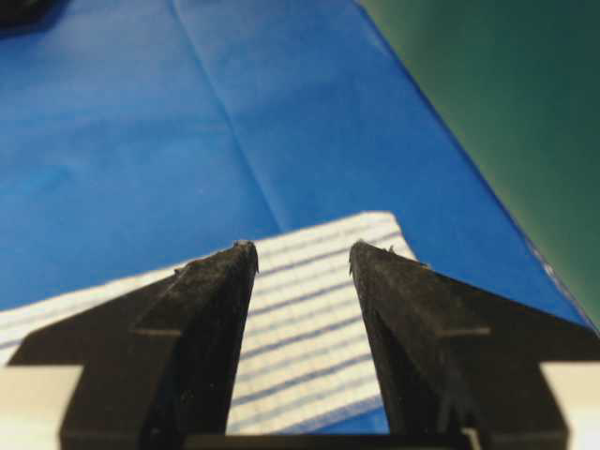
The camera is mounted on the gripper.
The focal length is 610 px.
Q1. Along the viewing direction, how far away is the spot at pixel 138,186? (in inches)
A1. 18.8 inches.

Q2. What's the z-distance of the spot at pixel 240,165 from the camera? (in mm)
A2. 494 millimetres.

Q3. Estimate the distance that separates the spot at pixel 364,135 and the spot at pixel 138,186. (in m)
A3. 0.193 metres.

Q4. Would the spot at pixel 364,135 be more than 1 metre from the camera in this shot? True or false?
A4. False.

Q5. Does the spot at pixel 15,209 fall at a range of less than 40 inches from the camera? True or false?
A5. True.

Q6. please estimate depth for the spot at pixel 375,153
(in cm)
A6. 50.8 centimetres.

